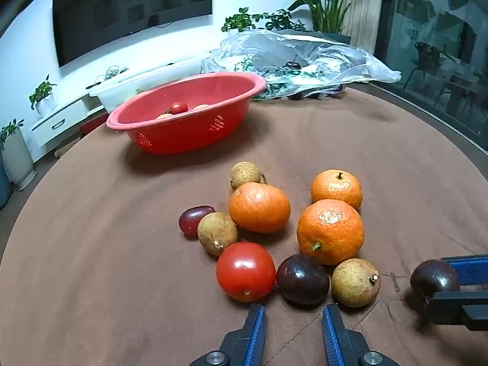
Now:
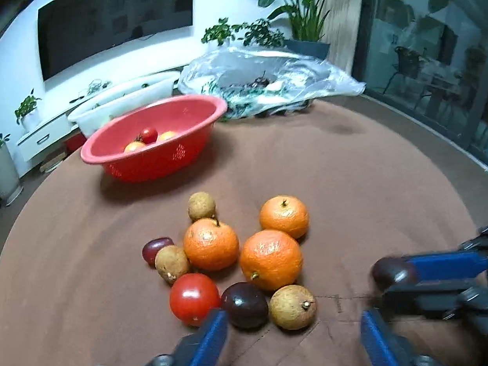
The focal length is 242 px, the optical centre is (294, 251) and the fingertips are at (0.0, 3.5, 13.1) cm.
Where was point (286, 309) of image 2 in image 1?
[354, 283]
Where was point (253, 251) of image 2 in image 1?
[317, 219]
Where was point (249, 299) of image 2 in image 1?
[310, 272]
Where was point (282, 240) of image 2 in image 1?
[348, 209]
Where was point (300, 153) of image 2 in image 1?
[340, 134]
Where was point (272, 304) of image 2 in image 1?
[336, 277]
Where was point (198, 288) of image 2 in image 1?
[253, 257]
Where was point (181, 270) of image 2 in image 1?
[229, 238]
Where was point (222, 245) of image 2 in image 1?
[279, 210]
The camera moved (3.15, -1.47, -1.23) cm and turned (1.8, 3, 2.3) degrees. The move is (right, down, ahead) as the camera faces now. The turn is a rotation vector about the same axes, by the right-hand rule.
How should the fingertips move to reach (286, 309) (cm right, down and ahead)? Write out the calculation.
Same point in image 1: (354, 283)
Lens distortion: small
Without the rotation = (354, 283) rotated by (-1.8, -3, -2.3) degrees = (342, 288)
Disparity in x = 342 − 286 = 56 px
Pixels from centre = 342 − 294 = 48 px
Depth = (focal length × move right − pixels from centre × move ahead) / disparity = (242 × 3.15 − 48 × (-1.23)) / 56 = (762.3 − (-59.04)) / 56 = 821.34 / 56 = 14.7 cm
Right of the camera = (x − centre x) × depth / focal length = (286 − 294) × 14.7 / 242 = -0.5 cm
Down from the camera = (y − centre y) × depth / focal length = (309 − 251) × 14.7 / 242 = 3.5 cm
Offset = (right, down, depth) − fingertips = (-0.5, 3.5, 14.7) − (0.0, 3.5, 13.1) = (-0.5, 0.0, 1.6) cm
Between the fingers? no
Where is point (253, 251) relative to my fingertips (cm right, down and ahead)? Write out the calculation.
Same point in image 1: (317, 219)
Lens distortion: small
Without the rotation = (317, 219) rotated by (-1.8, -3, -2.3) degrees = (303, 226)
Disparity in x = 303 − 253 = 50 px
Pixels from centre = 303 − 294 = 9 px
Depth = (focal length × move right − pixels from centre × move ahead) / disparity = (242 × 3.15 − 9 × (-1.23)) / 50 = (762.3 − (-11.07)) / 50 = 773.37 / 50 = 15.5 cm
Right of the camera = (x − centre x) × depth / focal length = (253 − 294) × 15.5 / 242 = -2.6 cm
Down from the camera = (y − centre y) × depth / focal length = (251 − 251) × 15.5 / 242 = 0.0 cm
Offset = (right, down, depth) − fingertips = (-2.6, 0.0, 15.5) − (0.0, 3.5, 13.1) = (-2.6, -3.5, 2.4) cm
Between the fingers? no
